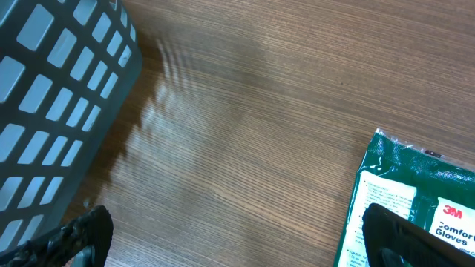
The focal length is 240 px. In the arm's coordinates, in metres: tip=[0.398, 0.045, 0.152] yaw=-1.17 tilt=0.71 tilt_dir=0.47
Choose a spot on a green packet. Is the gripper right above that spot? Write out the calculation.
Green packet: at (411, 180)
Going straight down, the gripper lands at: (247, 205)
Error right in the picture ≈ 0.162 m
Error up in the picture ≈ 0.024 m
Picture right, in the arm's axes = (cos(yaw), sin(yaw)) = (cos(-1.17), sin(-1.17)) = (0.390, -0.921)
Picture up, in the arm's axes = (-sin(yaw), cos(yaw)) = (0.921, 0.390)
Move = error right · picture right + error up · picture up = 0.162 · (0.390, -0.921) + 0.024 · (0.921, 0.390) = (0.085, -0.140) m
Target = tip + move = (0.398, 0.045) + (0.085, -0.140) = (0.483, -0.095) m
Length of the move = √(0.085² + (-0.140)²) = 0.164 m
Lined up (within 0.02 m)? 0.164 ≥ 0.02, so no
